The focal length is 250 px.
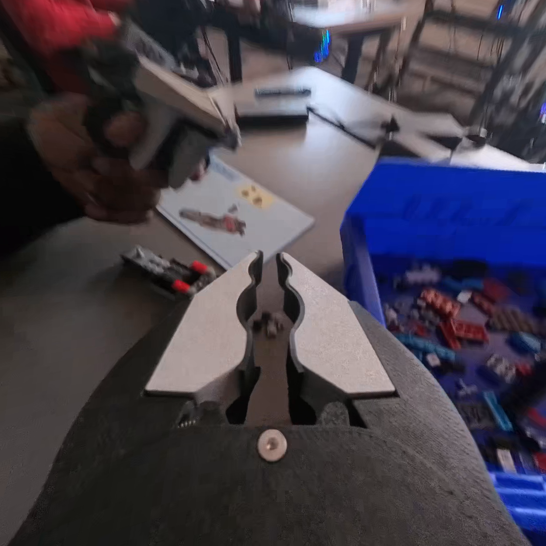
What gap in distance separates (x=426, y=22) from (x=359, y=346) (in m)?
3.938

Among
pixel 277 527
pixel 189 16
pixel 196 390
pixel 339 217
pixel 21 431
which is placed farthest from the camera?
pixel 339 217

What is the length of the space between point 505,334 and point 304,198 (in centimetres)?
25.2

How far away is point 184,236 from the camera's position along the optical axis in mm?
281

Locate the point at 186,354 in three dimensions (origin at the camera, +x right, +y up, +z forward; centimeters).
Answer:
(-2.6, -2.5, 7.3)

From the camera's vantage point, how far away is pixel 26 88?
2.519 metres

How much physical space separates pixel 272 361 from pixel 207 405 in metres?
0.148

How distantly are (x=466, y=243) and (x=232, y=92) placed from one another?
535 millimetres

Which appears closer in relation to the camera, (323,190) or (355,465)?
(355,465)

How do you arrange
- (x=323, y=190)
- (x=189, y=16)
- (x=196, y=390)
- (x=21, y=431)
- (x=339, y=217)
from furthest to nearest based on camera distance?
(x=323, y=190)
(x=339, y=217)
(x=189, y=16)
(x=21, y=431)
(x=196, y=390)

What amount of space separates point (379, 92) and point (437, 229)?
5.495 ft

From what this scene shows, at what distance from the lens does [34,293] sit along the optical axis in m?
0.230

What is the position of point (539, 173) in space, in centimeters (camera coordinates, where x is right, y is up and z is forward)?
(21.3, 7.9, 19.8)

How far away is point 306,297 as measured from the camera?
98mm

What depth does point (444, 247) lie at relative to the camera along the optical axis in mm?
256

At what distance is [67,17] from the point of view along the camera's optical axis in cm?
77.0

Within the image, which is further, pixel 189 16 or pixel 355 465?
pixel 189 16

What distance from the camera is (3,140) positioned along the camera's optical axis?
193mm

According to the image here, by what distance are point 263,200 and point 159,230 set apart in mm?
133

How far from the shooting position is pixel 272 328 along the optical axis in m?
0.214

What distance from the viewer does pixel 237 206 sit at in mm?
312

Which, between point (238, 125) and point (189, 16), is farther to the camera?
point (238, 125)

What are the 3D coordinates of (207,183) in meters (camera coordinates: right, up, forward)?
(-0.090, 0.122, 0.338)
